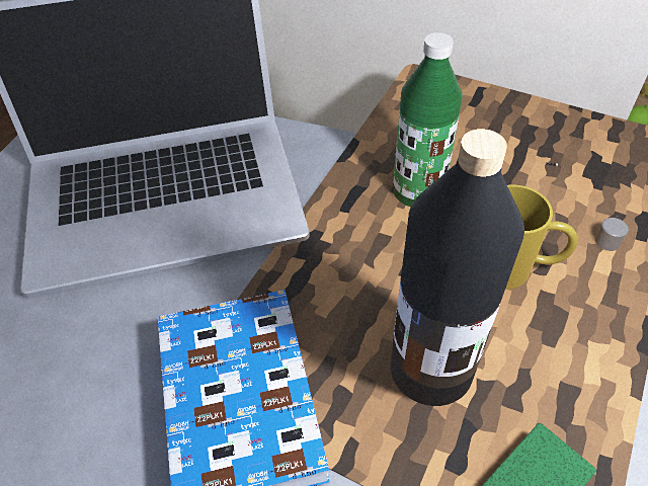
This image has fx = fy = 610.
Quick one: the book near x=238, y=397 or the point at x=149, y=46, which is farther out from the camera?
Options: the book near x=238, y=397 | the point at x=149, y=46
the point at x=149, y=46
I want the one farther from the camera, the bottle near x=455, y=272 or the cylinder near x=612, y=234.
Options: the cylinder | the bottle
the cylinder
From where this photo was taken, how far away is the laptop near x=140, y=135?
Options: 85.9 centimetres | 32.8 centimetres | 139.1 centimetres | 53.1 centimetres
85.9 centimetres
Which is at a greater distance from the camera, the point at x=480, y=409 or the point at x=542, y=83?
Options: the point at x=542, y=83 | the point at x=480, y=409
the point at x=542, y=83
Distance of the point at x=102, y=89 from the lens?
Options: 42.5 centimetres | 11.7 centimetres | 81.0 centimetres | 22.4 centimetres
81.0 centimetres
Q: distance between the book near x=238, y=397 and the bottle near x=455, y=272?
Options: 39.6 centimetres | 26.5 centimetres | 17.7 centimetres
26.5 centimetres
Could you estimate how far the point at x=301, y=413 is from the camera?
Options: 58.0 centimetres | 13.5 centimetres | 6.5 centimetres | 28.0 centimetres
58.0 centimetres
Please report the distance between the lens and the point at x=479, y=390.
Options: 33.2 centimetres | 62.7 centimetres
62.7 centimetres
